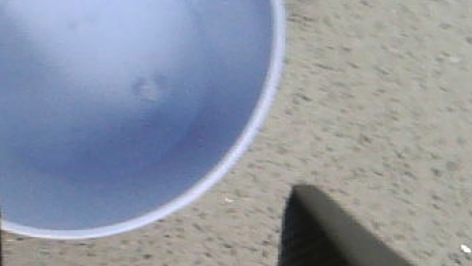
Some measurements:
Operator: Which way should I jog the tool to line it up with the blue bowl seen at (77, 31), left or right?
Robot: left
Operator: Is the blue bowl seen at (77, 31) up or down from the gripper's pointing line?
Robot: down
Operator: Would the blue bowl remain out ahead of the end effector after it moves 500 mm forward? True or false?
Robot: false
